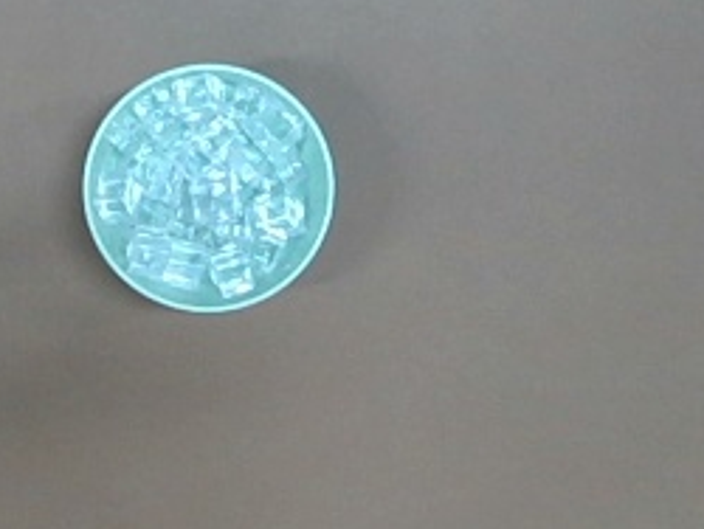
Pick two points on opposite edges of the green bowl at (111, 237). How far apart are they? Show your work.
Physical span: about 13.7 cm
Edge pixels: (83, 188), (333, 188)
Apparent span = 333 - 83 = 250 px
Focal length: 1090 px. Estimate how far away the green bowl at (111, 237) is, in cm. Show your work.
Distance = focal length * physical span / apparent span = 1090 * 13.7 / 250 = 59.7 cm
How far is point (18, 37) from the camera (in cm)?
62.5
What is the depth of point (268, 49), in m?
0.63
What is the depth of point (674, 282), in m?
0.65
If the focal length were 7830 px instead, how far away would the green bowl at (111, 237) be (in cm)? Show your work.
Distance = focal length * physical span / apparent span = 7830 * 13.7 / 250 = 429.1 cm
